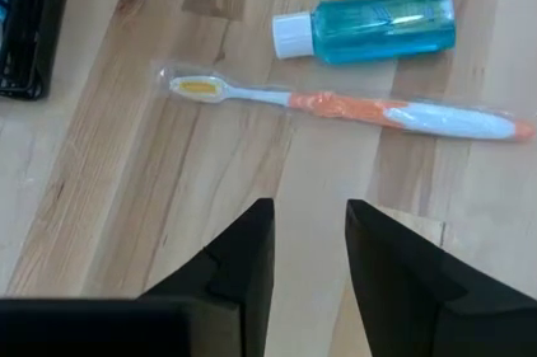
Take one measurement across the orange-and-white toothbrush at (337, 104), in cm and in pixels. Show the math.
Real size ≈ 19.2 cm
Edge pixels: (171, 81), (534, 133)
Size in the image = √((534 − 171)² + (133 − 81)²) = 367 px
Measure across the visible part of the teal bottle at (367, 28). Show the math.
Real size ≈ 9.0 cm
Edge pixels: (275, 40), (453, 17)
Size in the image = √((453 − 275)² + (40 − 17)²) = 179 px
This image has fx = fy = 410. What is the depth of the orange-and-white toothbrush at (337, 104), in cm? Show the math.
Depth = focal length × real size / size in the image = 410 × 19.2 / 367 = 21.4 cm
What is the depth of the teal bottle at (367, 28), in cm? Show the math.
Depth = focal length × real size / size in the image = 410 × 9.0 / 179 = 20.6 cm
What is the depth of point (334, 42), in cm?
21.1
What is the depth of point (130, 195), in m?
0.23
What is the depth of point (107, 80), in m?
0.25
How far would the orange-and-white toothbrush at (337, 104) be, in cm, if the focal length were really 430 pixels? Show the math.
Depth = focal length × real size / size in the image = 430 × 19.2 / 367 = 22.5 cm
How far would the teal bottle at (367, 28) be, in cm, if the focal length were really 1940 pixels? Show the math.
Depth = focal length × real size / size in the image = 1940 × 9.0 / 179 = 97.5 cm
